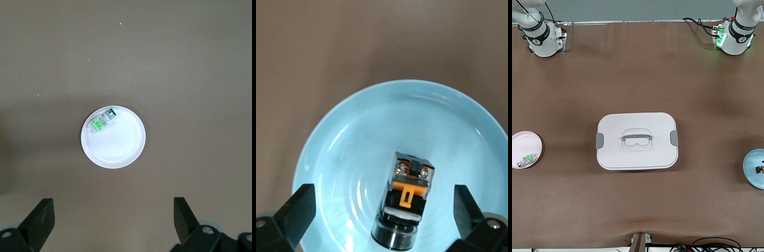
sideways move needed to align with the round light-blue plate located at x=471, y=142 in mm? Digits only. Use signs: + is left.
-72

To aim straight at the round light-blue plate located at x=471, y=142, how far up or down in the gripper frame should the gripper travel in mm? Digits only. Positive means up.
29

How much more must the gripper move forward for its fingers to be level with the round light-blue plate located at x=471, y=142 in mm? Digits only.
43

